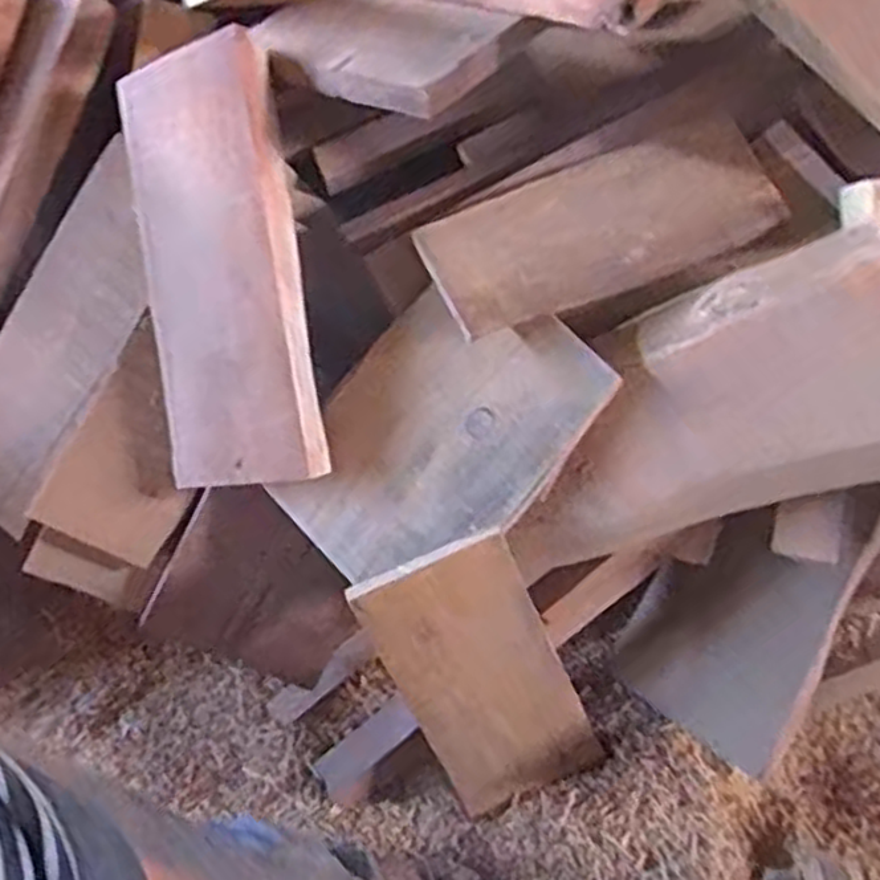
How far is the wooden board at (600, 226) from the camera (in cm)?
89.8
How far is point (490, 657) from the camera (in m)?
0.932
